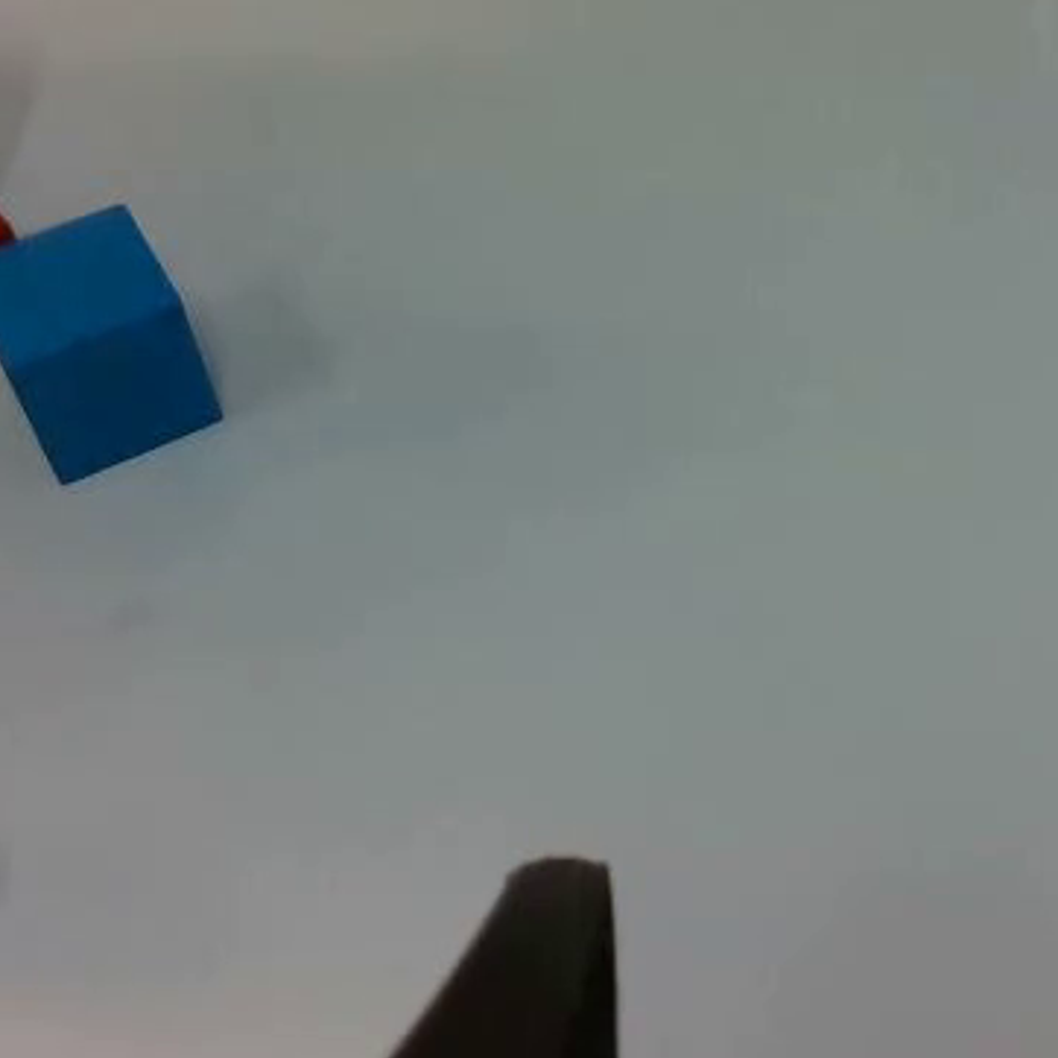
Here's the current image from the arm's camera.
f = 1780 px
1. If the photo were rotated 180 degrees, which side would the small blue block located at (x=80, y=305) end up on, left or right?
right
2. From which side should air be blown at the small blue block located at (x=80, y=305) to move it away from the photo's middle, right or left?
right
